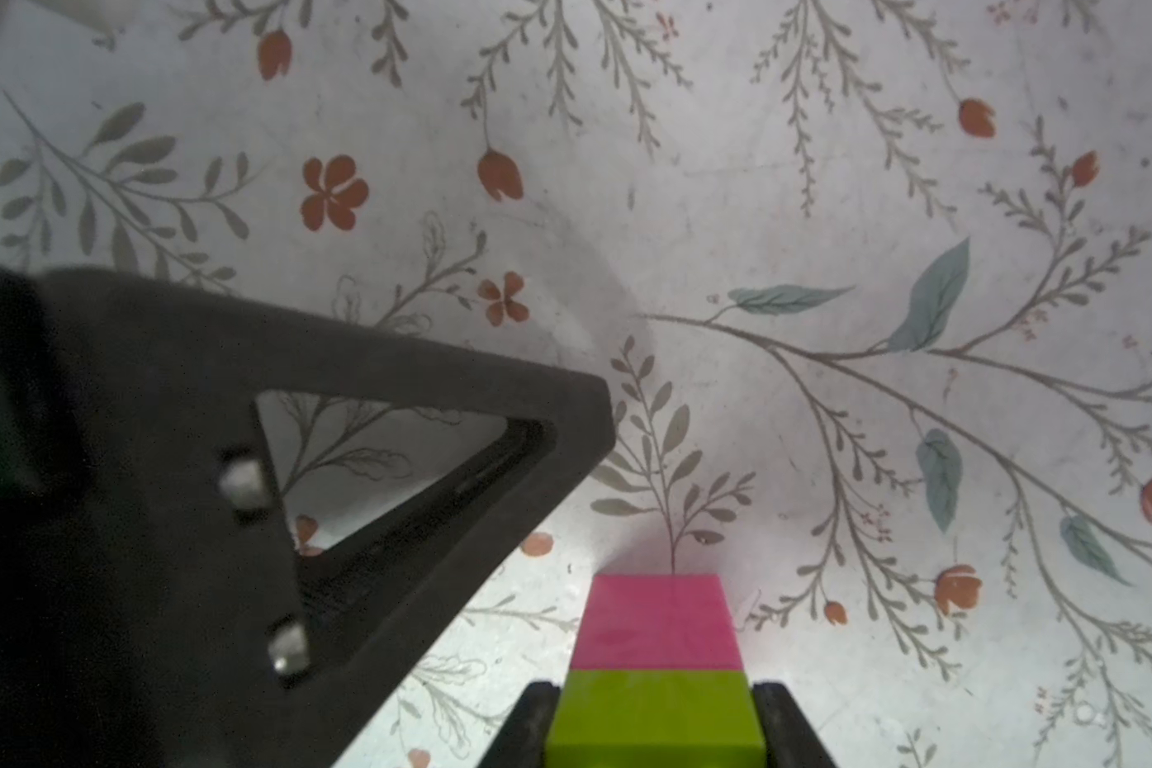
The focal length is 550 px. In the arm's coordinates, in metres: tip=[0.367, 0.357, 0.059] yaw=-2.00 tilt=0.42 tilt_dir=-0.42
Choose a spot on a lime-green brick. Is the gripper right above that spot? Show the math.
Lime-green brick: pixel (654, 740)
Spot straight below the gripper: (658, 717)
Offset right in the image ≈ -0.001 m
Offset up in the image ≈ 0.007 m (measured in the arm's xy plane; from this camera angle, the point appears below the landing spot)
Image right, in the arm's axes = (cos(yaw), sin(yaw)) = (cos(-2.00), sin(-2.00)) = (-0.416, -0.909)
Image up, in the arm's axes = (-sin(yaw), cos(yaw)) = (0.909, -0.416)
Move = offset right × image right + offset up × image up = -0.001 × (-0.416, -0.909) + 0.007 × (0.909, -0.416) = (0.007, -0.002) m
Target = tip + move = (0.367, 0.357) + (0.007, -0.002) = (0.374, 0.355) m
Distance to move = √(0.007² + (-0.002)²) = 0.007 m
Lined up (within 0.02 m)? 0.007 < 0.02, so yes
